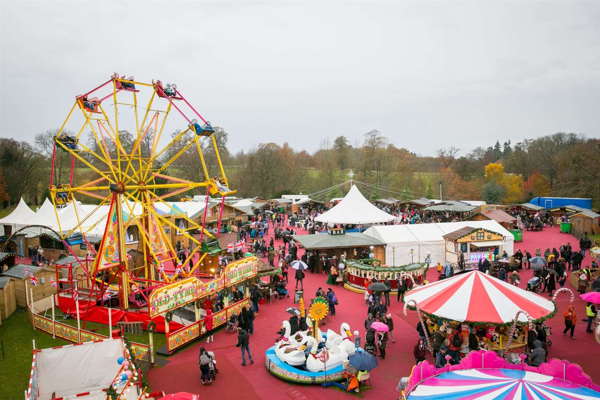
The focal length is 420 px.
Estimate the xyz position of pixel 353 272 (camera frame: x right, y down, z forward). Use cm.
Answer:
(222, 297, 1738)

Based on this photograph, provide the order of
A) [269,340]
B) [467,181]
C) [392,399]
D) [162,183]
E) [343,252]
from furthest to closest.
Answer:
[467,181] → [162,183] → [343,252] → [269,340] → [392,399]

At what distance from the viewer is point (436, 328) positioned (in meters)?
11.0

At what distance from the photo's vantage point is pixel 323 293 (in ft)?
38.0

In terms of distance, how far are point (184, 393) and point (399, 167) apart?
186 feet

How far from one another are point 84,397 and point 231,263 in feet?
20.6

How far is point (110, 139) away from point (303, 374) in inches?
2238

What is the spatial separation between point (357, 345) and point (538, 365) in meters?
3.79

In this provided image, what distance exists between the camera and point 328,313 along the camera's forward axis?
13.9 metres

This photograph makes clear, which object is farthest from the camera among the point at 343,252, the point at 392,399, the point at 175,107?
the point at 343,252

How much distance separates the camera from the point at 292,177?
63.6m

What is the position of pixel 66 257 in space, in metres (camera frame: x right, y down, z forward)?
(-10.67, 2.62, 19.31)

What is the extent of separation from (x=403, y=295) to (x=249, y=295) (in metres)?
5.43

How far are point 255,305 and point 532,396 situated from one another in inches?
367

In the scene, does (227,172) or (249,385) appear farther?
(227,172)

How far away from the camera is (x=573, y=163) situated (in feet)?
149

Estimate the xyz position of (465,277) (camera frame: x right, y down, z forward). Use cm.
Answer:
(436, 204, 1116)

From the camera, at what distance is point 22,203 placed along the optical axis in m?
30.6

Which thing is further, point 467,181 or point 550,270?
point 467,181

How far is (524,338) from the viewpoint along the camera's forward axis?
10.5 m

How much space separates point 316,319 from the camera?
381 inches

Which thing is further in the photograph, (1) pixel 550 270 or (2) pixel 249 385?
(1) pixel 550 270

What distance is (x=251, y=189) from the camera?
196ft
